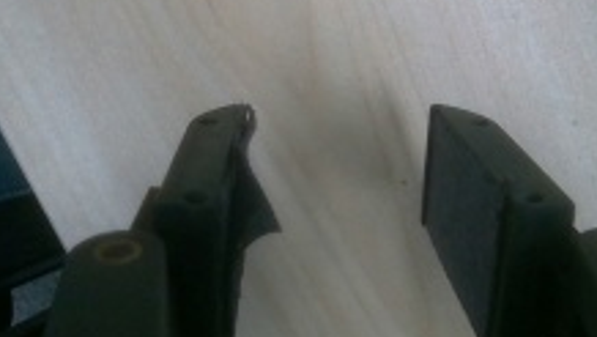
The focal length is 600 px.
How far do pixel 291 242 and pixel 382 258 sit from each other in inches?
0.78

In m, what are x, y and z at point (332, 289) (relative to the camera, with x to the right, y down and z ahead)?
(0.007, 0.026, 0.133)

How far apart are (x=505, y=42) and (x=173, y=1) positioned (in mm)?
66

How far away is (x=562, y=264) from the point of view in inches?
2.88

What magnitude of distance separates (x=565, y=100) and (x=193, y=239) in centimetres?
8.5

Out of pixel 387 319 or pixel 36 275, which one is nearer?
pixel 387 319

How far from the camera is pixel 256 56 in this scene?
11.8cm

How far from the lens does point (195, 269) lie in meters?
0.076

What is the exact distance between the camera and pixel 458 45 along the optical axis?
11.8cm

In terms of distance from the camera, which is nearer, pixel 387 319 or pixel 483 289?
pixel 483 289

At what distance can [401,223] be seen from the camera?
128 mm

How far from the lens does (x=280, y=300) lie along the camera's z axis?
134mm

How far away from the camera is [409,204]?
12.7cm

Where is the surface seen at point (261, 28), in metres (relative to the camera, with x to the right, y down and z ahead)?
(-0.007, -0.028, 0.116)

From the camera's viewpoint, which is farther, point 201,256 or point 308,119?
point 308,119

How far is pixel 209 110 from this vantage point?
121 millimetres

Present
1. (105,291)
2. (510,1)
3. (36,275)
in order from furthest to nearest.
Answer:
(36,275), (510,1), (105,291)

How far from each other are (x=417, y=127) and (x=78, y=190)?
72 millimetres

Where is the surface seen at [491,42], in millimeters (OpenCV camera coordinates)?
(38, -25, 117)

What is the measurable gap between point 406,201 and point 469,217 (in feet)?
0.144

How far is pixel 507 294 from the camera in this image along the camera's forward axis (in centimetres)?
7.5

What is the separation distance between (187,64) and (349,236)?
0.050 metres

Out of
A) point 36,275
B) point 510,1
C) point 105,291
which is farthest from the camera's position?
point 36,275
